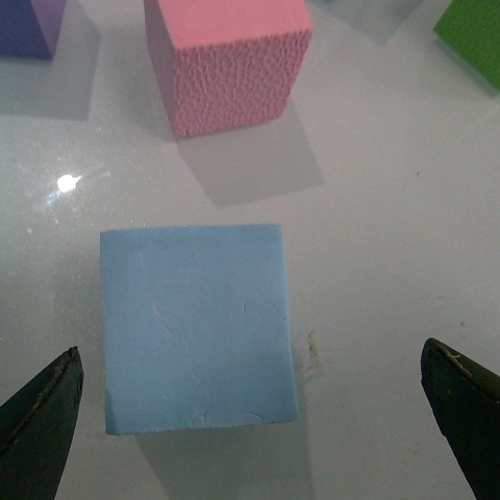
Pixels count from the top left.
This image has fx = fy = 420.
1. Under 0.05 m from my fingertips to the block at pixel (197, 324)?
yes
